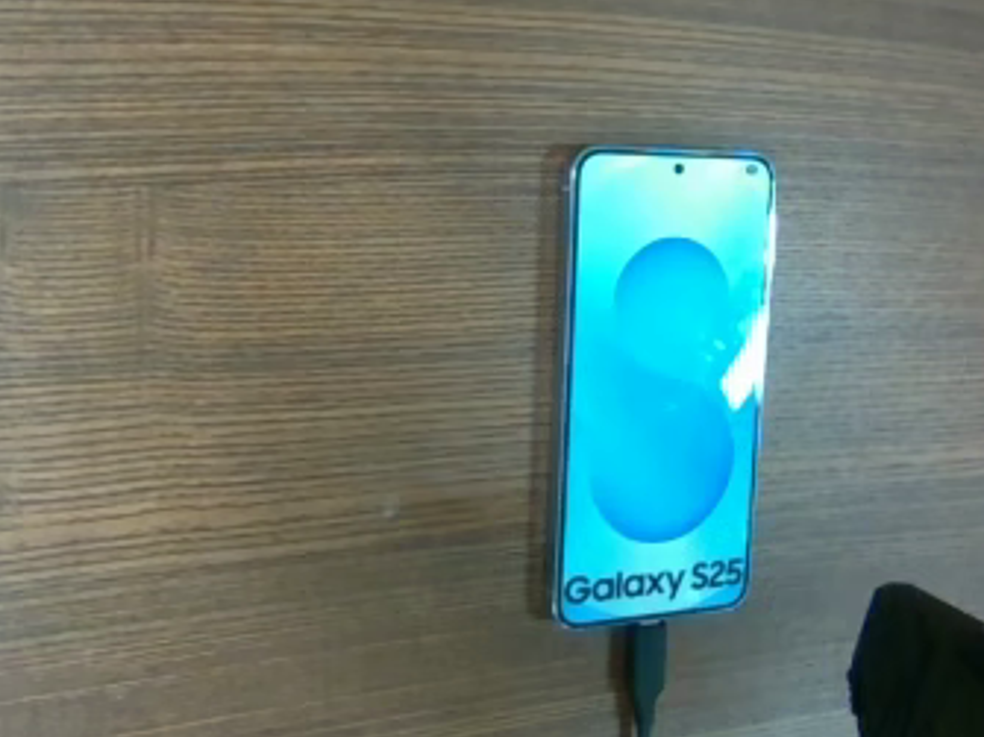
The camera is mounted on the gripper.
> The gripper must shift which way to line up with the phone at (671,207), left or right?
Right
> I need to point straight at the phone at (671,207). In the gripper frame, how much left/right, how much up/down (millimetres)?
Right by 82 millimetres, then down by 29 millimetres
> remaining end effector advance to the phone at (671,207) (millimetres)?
199 millimetres
